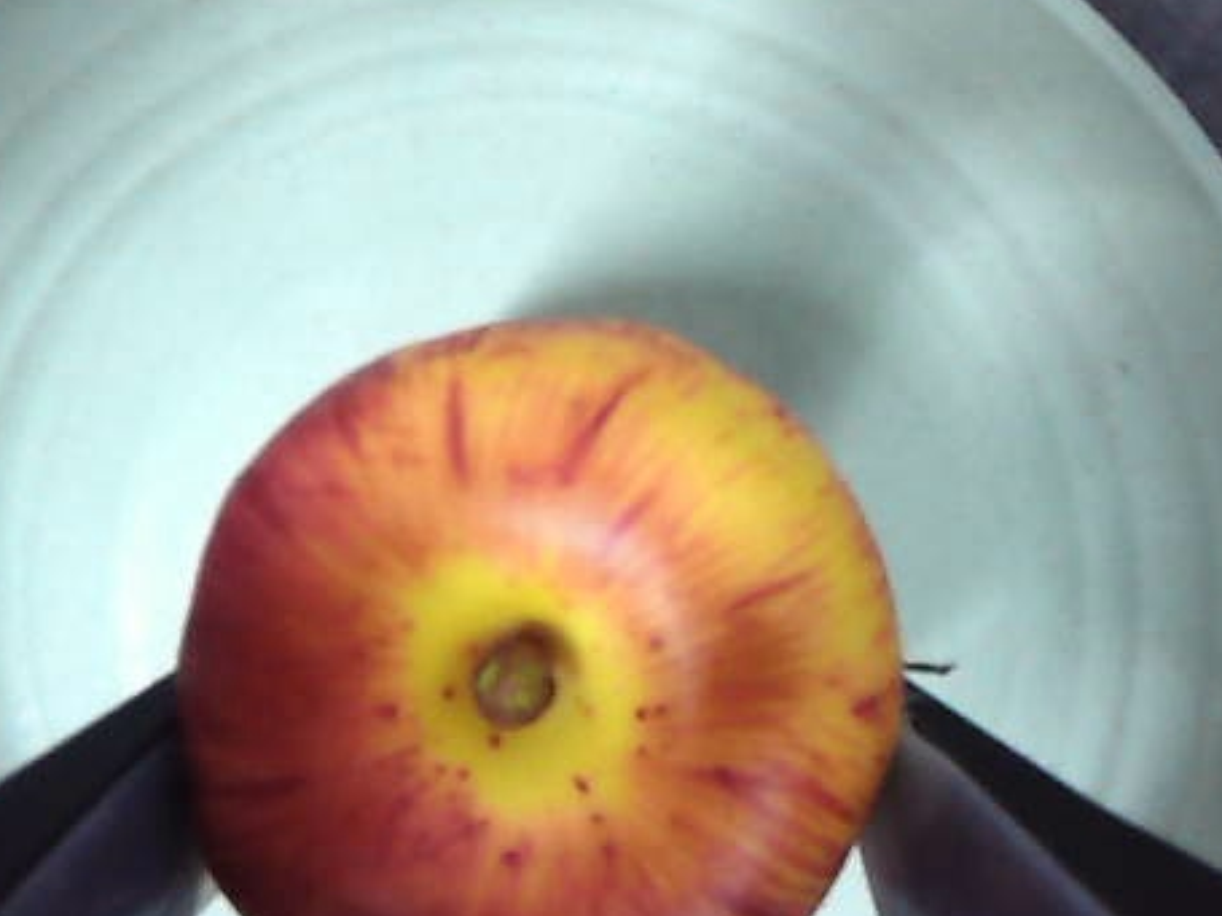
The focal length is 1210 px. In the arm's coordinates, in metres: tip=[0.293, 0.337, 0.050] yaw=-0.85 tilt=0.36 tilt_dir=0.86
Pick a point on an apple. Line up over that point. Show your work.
Apple: pixel (535, 675)
Spot straight below the gripper: (541, 689)
Gap right in the image: about 0.002 m
Gap up in the image: about 0.008 m
Image right, in the arm's axes = (cos(yaw), sin(yaw)) = (cos(-0.85), sin(-0.85)) = (0.660, -0.751)
Image up, in the arm's axes = (-sin(yaw), cos(yaw)) = (0.751, 0.660)
Move = gap right * image right + gap up * image up = 0.002 * (0.660, -0.751) + 0.008 * (0.751, 0.660) = (0.007, 0.004) m
New position = tip + move = (0.293, 0.337) + (0.007, 0.004) = (0.300, 0.341) m
Distance to move = sqrt(0.007^2 + 0.004^2) = 0.008 m
Lined up before moving (within 0.02 m)? 0.008 < 0.02, so yes
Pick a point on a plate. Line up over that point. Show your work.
Plate: pixel (12, 218)
Spot straight below the gripper: (541, 689)
Gap right in the image: about -0.069 m
Gap up in the image: about 0.054 m
Image right, in the arm's axes = (cos(yaw), sin(yaw)) = (cos(-0.85), sin(-0.85)) = (0.660, -0.751)
Image up, in the arm's axes = (-sin(yaw), cos(yaw)) = (0.751, 0.660)
Move = gap right * image right + gap up * image up = -0.069 * (0.660, -0.751) + 0.054 * (0.751, 0.660) = (-0.005, 0.087) m
New position = tip + move = (0.293, 0.337) + (-0.005, 0.087) = (0.288, 0.424) m
Distance to move = sqrt((-0.005)^2 + 0.087^2) = 0.087 m
Lined up before moving (within 0.02 m)? 0.087 >= 0.02, so no
